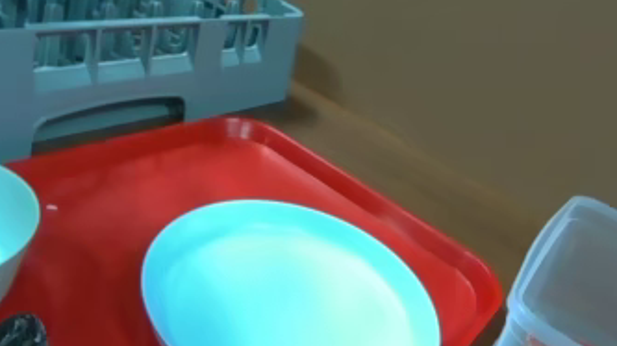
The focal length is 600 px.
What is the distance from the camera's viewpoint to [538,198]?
2.006ft

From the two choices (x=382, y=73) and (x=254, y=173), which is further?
(x=382, y=73)

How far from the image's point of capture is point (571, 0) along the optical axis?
1.777 feet

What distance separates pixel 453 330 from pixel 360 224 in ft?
0.387

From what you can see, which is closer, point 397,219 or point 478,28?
point 397,219

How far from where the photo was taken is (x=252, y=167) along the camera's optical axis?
0.527 meters

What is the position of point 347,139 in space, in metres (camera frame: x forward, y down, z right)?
(0.639, -0.036, 0.042)

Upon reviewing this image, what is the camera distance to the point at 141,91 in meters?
0.509

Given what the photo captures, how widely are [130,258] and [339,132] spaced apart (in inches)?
12.35

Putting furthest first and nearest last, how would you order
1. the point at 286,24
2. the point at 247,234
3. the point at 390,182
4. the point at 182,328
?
the point at 286,24, the point at 390,182, the point at 247,234, the point at 182,328

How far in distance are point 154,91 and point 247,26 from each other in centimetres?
11.7

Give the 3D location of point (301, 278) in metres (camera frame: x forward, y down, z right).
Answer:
(0.414, 0.070, -0.004)

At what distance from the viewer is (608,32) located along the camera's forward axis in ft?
1.744

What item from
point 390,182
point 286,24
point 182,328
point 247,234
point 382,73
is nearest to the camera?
point 182,328

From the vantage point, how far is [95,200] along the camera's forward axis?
0.427 meters

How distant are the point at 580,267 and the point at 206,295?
0.257 metres

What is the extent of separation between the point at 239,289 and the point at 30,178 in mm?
168

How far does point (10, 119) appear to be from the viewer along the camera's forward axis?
1.395 feet

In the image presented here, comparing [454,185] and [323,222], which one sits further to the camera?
[454,185]

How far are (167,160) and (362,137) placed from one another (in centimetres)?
23.4

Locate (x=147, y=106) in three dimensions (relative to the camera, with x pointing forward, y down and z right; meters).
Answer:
(0.530, -0.059, -0.140)

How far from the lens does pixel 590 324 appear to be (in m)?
0.430

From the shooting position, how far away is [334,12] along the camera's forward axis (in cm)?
69.1
